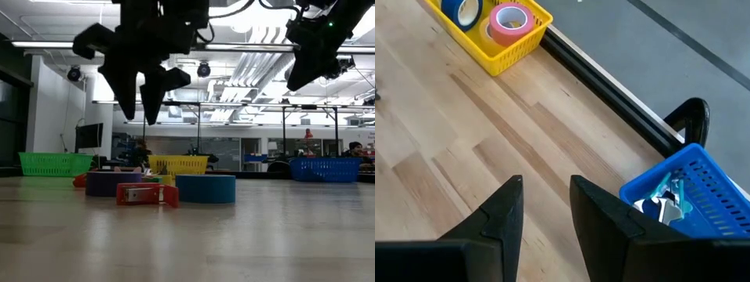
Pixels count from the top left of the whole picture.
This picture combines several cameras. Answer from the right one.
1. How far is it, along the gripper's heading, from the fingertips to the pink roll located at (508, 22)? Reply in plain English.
The forward offset of the pink roll located at (508, 22) from the gripper's fingertips along the gripper's axis is 28.2 centimetres.
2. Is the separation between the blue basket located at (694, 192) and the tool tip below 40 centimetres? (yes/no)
Yes.
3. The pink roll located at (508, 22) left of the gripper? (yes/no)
Yes.
